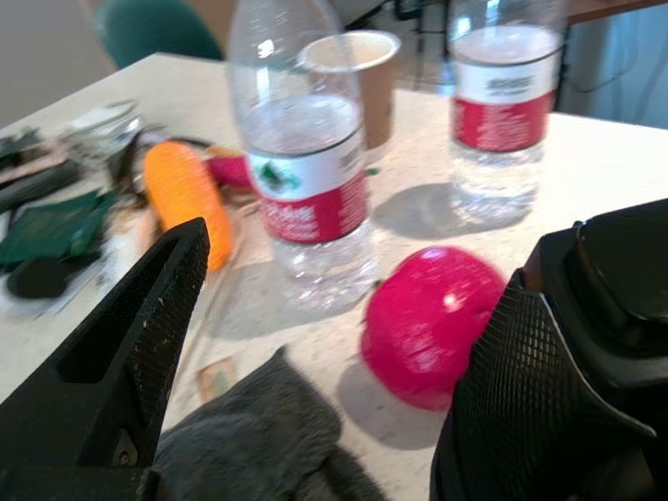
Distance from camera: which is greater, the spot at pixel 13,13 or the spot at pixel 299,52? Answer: Looks like the spot at pixel 13,13.
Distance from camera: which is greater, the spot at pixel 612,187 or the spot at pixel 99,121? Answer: Looks like the spot at pixel 99,121.
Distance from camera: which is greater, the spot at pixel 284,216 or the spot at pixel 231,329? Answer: Looks like the spot at pixel 231,329.
